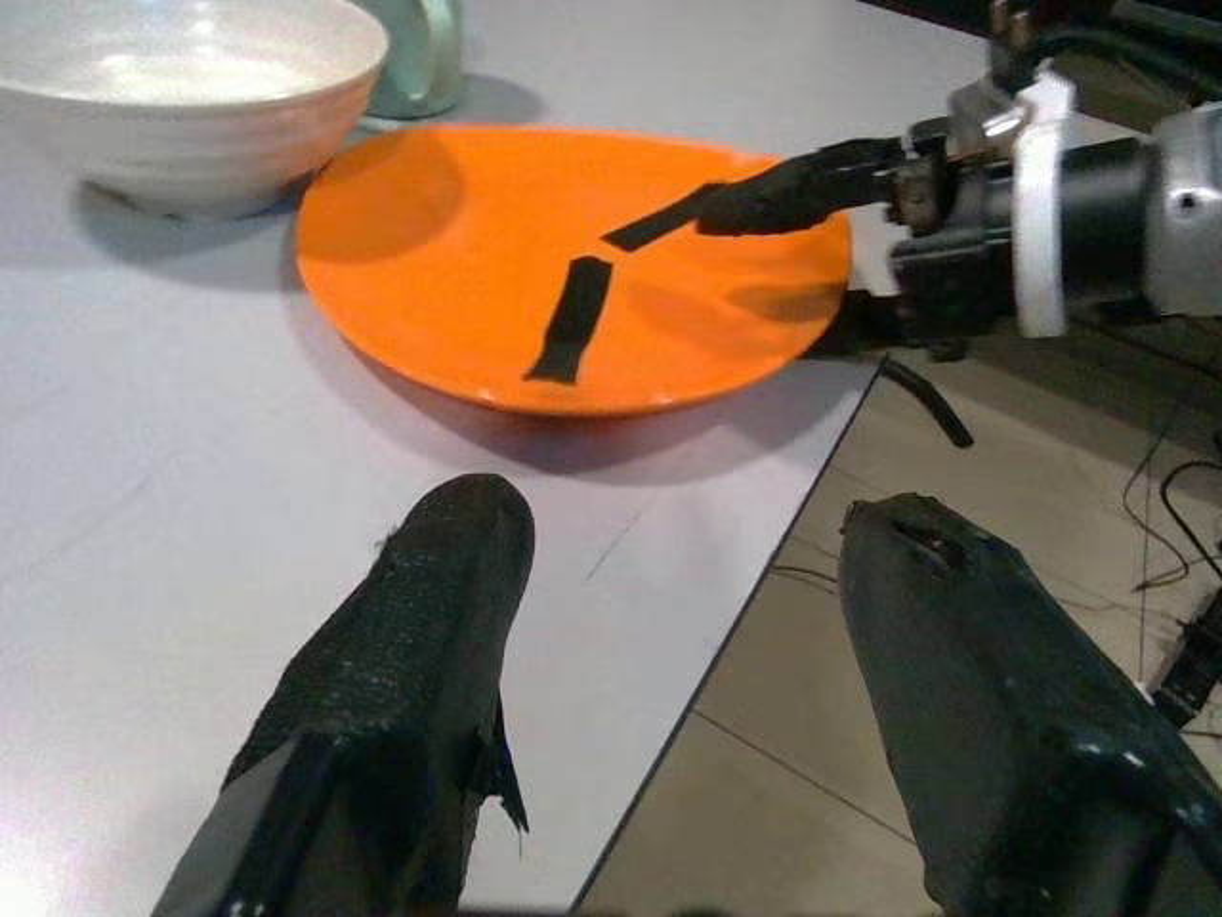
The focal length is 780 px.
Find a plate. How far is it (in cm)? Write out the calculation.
Position in the image: (455, 256)
Endpoints: (299, 254), (840, 292)
Size in pixels = sqrt((840 - 299)**2 + (292 - 254)**2) = 542 px
Actual size ~ 19.6 cm
Distance = focal length * actual size / size in pixels = 780 * 19.6 / 542 = 28.2 cm
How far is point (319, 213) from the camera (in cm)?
29.5
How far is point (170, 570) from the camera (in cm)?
19.4
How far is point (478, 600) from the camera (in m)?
0.074
